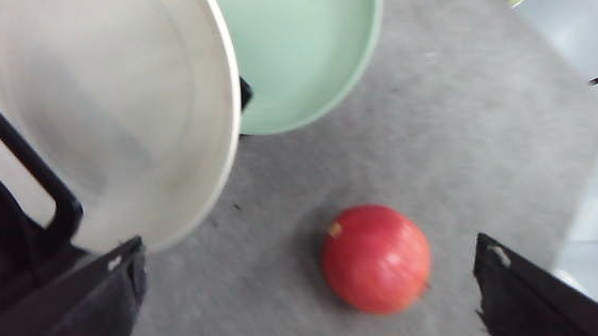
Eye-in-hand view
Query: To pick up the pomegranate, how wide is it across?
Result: Around 0.082m
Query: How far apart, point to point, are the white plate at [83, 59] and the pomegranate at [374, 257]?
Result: Around 0.238m
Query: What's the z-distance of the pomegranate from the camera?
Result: Around 0.343m
